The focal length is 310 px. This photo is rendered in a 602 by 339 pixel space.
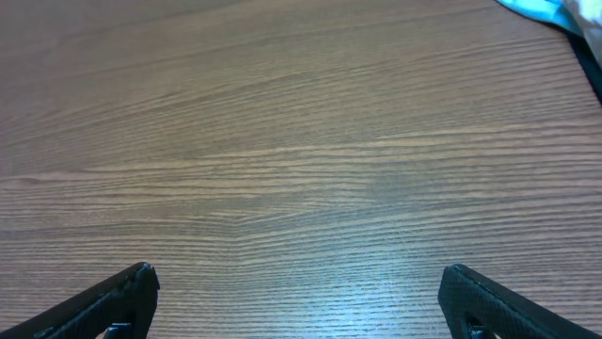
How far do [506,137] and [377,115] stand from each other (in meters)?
0.110

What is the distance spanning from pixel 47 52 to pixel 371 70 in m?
0.625

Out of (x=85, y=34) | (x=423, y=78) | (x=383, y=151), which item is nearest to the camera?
(x=383, y=151)

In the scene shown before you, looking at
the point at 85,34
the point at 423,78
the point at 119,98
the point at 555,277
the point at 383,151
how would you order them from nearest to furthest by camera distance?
the point at 555,277, the point at 383,151, the point at 423,78, the point at 119,98, the point at 85,34

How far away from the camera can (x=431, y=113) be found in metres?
0.286

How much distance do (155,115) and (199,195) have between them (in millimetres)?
156

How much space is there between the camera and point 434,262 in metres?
0.202

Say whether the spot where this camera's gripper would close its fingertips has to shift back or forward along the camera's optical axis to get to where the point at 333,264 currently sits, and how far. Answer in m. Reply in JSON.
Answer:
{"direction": "forward", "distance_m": 0.120}

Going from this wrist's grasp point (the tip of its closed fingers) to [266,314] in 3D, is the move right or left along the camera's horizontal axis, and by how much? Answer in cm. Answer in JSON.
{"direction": "left", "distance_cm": 2.1}

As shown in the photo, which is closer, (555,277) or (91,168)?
(555,277)

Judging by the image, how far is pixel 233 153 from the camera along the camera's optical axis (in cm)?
30.4

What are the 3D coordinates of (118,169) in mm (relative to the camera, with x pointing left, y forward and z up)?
(193, 325, -1)

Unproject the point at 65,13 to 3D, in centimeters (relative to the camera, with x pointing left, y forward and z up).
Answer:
(44.2, 57.3, 29.3)

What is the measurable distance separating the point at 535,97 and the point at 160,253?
0.355 m

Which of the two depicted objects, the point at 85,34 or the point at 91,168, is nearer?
the point at 91,168

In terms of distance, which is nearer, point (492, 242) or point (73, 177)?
point (492, 242)

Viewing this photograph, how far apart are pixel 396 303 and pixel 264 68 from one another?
12.27 inches

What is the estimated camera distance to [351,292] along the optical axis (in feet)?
0.658

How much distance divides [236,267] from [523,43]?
36.6 centimetres

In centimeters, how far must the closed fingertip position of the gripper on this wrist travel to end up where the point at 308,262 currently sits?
12.9

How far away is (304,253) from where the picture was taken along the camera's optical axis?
8.82 inches

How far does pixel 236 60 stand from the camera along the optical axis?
0.419m

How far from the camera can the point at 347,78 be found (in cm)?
34.4

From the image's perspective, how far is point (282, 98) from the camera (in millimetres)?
345

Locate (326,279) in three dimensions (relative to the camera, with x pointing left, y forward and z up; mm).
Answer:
(-20, 209, -76)

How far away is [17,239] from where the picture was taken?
288mm

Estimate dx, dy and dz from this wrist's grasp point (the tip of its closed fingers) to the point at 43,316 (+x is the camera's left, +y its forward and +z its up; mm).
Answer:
(51, -34, 5)
